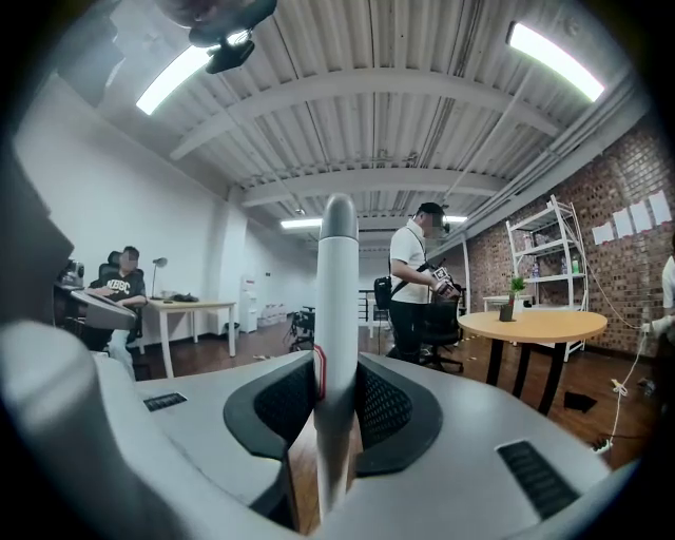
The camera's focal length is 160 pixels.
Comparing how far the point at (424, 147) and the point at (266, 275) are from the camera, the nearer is the point at (424, 147).
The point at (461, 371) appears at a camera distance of 6.2 ft.
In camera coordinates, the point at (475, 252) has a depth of 17.4 ft.
